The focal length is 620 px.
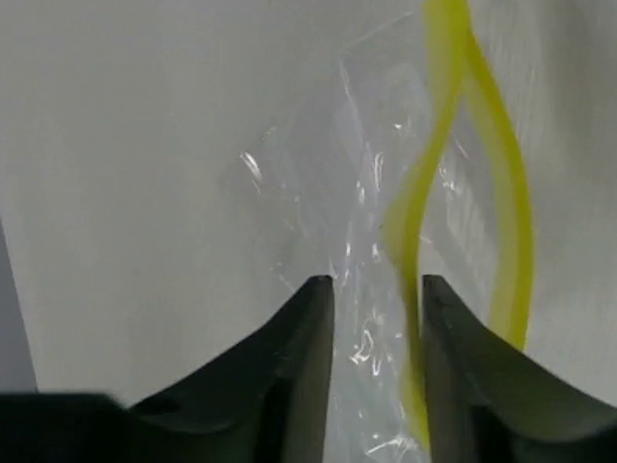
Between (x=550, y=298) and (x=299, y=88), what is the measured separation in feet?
0.396

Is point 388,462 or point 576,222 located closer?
point 576,222

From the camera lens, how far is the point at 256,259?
286mm

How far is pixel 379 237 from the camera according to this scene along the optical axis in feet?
0.767

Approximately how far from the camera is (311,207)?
251 mm

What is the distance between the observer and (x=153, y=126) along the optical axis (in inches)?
11.81

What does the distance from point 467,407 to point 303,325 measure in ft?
0.136

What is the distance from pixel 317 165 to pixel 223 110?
2.10 inches

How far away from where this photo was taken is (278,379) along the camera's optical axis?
0.282 feet

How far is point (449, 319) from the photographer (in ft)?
0.359

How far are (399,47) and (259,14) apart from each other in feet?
0.208

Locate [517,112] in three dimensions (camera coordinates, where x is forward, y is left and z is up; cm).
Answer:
(18.5, -6.5, 3.7)

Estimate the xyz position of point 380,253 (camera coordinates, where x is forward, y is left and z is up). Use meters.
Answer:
(0.236, -0.028, -0.008)

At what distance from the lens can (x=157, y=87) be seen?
288 mm

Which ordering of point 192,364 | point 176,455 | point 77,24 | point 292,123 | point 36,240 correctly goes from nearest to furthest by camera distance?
point 176,455
point 292,123
point 77,24
point 192,364
point 36,240

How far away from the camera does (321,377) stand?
0.119 metres

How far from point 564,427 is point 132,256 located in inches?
13.00

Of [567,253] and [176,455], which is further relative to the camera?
[567,253]

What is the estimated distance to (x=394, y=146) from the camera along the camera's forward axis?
0.216 metres

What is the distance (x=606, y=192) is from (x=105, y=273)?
0.951 feet

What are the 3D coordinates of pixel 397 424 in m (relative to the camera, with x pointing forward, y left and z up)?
(0.264, -0.039, -0.083)

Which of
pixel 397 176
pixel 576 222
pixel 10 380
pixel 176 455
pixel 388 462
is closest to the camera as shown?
pixel 176 455

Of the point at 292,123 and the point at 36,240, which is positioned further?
the point at 36,240
